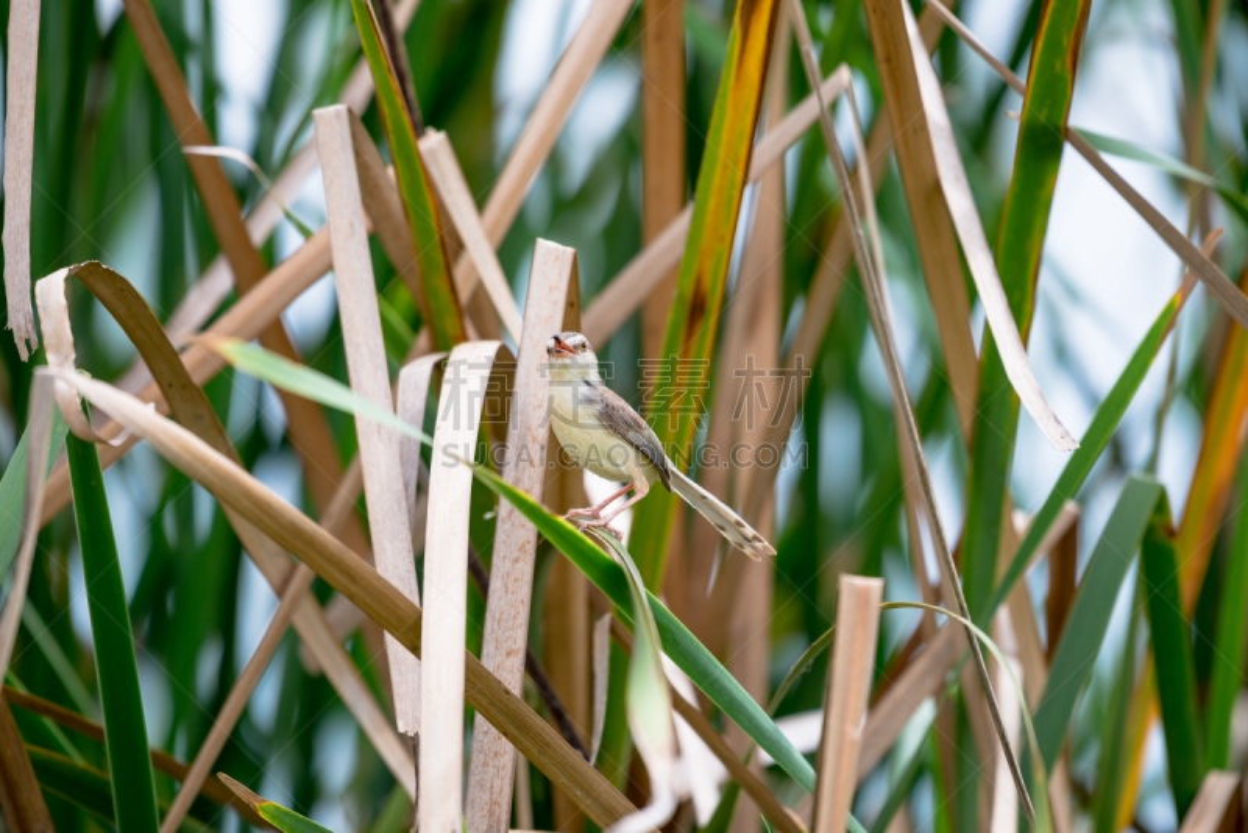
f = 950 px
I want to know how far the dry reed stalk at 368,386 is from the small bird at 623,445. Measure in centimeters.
~12.2 centimeters.

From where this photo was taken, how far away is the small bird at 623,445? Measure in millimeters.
~426 millimeters.

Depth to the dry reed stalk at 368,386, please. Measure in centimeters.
~35.2 centimeters.

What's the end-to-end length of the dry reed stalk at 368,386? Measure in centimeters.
~23.3 centimeters.

